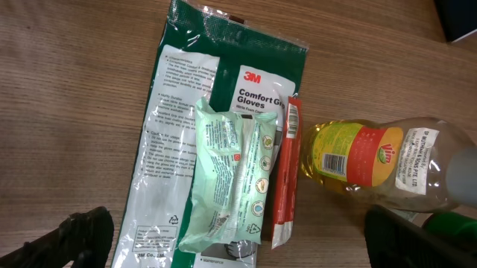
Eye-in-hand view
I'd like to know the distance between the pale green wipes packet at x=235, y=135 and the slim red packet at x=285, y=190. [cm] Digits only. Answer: 8.0
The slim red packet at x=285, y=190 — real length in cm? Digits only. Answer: 14.2
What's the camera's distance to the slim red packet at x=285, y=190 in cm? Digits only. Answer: 23.2
